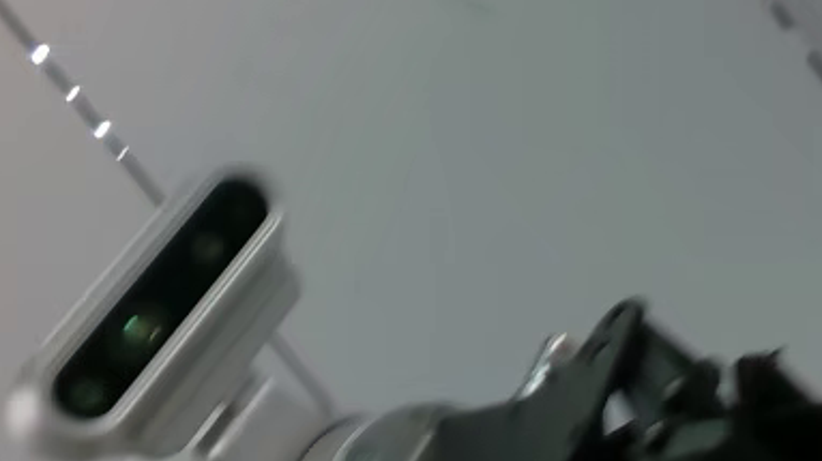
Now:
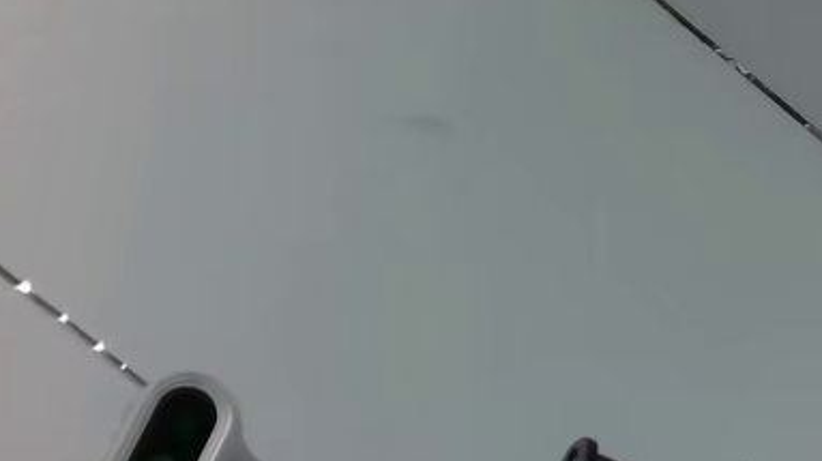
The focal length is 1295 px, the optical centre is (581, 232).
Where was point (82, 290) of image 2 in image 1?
[97, 73]
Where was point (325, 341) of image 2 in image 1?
[323, 181]
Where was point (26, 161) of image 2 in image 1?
out of view
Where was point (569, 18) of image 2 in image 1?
out of view
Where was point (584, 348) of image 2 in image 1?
[572, 248]
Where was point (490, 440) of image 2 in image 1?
[461, 314]
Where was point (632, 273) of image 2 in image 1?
[634, 186]
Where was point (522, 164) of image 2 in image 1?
[554, 54]
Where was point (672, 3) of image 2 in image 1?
out of view
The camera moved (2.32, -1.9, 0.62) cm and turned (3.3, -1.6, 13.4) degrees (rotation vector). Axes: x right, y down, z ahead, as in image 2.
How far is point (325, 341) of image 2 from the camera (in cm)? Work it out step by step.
Same point in image 1: (323, 181)
Lens distortion: small
With the camera's turn undone = (323, 181) rotated by (-3.3, 1.6, -13.4) degrees = (364, 312)
Disparity in x = 364 - 325 = 39 px
Pixels from centre = 364 - 581 = -217 px
Depth = (focal length * move right - pixels from centre * move ahead) / disparity = (1295 * 2.32 - (-217) * 0.62) / 39 = (3004.4 - (-134.54)) / 39 = 3138.94 / 39 = 80.5 cm
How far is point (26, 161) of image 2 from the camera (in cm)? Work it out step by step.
Same point in image 1: out of view, so can't triangulate
Depth ≈ 80.7 cm
